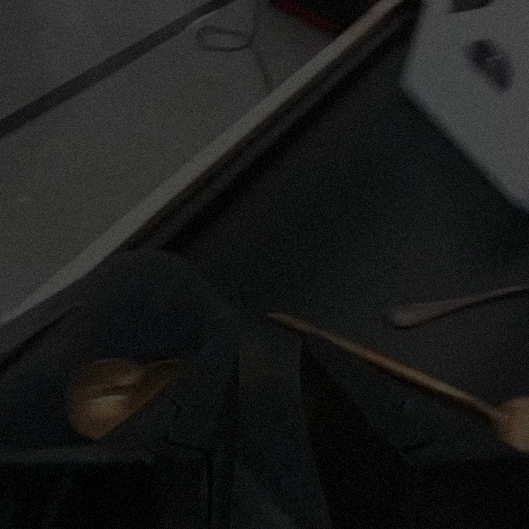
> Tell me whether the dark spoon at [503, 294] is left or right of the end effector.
right
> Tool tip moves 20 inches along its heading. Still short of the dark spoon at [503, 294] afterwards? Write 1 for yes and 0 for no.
0
